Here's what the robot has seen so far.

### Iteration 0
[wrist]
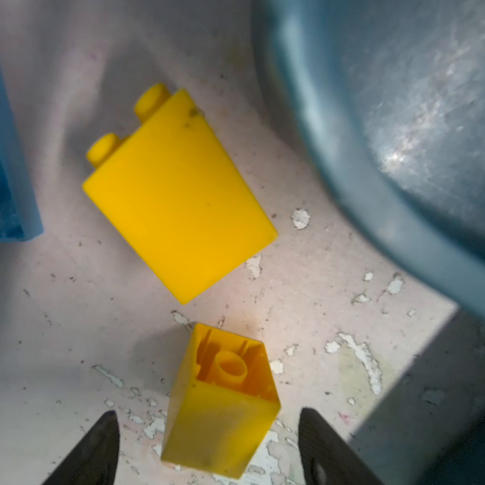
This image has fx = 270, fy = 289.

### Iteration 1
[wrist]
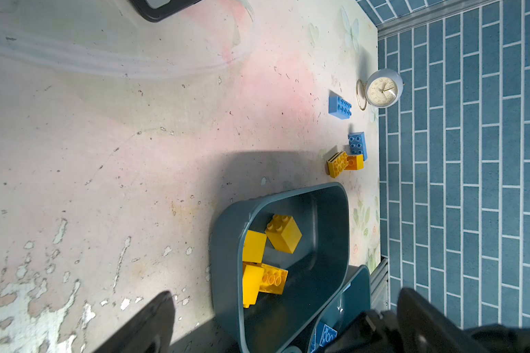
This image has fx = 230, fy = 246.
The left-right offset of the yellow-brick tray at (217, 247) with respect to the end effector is 70mm to the left.
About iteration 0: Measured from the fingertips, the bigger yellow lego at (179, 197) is 72mm away.
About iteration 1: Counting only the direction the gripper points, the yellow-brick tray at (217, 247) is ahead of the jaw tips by 123mm.
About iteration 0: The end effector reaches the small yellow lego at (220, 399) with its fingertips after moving 5mm to the right, 10mm up and 0mm forward.
